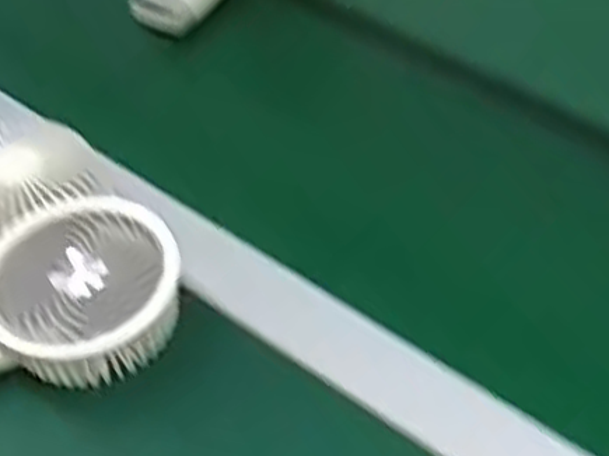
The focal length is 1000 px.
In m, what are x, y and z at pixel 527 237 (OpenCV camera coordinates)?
(0.177, 0.007, 0.791)

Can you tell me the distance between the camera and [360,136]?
0.707m

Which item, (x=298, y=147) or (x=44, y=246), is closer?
(x=44, y=246)

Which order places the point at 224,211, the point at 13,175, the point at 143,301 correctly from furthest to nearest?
the point at 224,211, the point at 13,175, the point at 143,301

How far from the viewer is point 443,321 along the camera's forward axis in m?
0.767

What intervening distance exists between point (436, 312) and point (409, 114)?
15.3 centimetres

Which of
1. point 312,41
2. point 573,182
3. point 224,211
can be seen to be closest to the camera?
point 224,211

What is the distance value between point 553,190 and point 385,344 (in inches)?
13.10

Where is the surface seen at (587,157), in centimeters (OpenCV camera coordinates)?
(23.1, -5.8, 81.3)

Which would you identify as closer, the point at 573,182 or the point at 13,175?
the point at 13,175

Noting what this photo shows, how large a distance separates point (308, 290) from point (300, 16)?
0.259 m

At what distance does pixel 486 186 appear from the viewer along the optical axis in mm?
766

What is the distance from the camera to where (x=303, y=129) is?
0.688 m

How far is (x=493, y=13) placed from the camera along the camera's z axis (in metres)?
0.763

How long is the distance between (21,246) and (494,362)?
1.513 feet

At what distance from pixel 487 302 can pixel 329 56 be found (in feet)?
0.759

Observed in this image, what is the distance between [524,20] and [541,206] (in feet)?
0.479

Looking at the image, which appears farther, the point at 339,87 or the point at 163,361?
the point at 339,87

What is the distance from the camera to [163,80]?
66.0cm

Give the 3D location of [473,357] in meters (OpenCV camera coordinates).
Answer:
(0.135, 0.103, 0.793)

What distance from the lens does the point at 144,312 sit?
439 millimetres

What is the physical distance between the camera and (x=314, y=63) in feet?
2.295

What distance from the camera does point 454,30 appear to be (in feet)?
2.473
